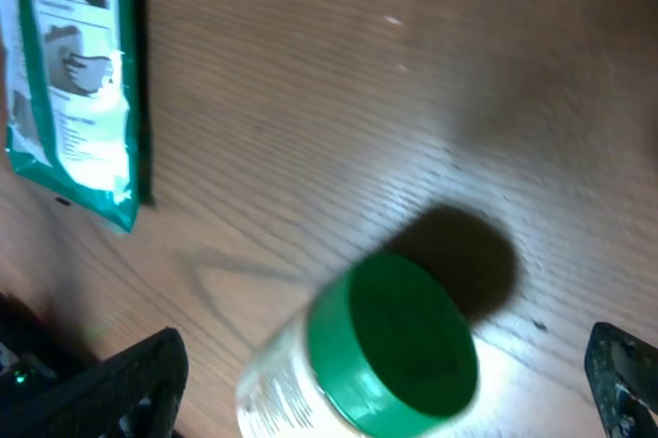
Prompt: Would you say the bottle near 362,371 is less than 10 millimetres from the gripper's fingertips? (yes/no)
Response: no

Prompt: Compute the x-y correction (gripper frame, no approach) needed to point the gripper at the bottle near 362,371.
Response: 5 millimetres to the left, then 24 millimetres down

